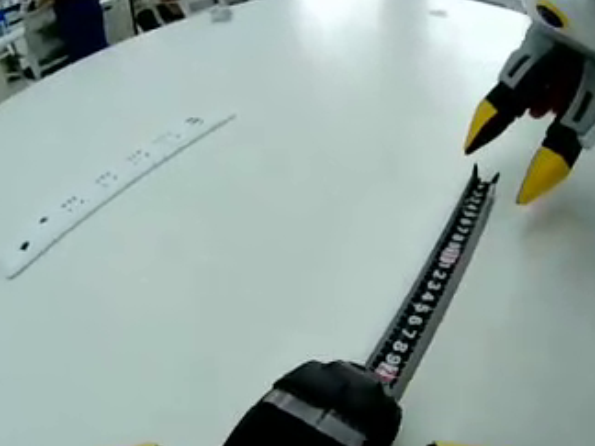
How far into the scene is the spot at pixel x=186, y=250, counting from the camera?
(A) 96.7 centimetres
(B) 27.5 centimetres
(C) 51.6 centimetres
B
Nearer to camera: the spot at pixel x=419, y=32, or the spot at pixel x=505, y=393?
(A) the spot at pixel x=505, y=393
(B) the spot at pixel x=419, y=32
A
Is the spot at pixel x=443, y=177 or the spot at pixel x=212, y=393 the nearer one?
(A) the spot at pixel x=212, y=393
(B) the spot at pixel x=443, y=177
A
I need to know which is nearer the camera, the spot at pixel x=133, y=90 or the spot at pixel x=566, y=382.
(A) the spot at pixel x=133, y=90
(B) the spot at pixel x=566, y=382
B
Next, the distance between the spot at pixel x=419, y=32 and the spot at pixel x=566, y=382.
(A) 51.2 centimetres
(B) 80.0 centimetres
B
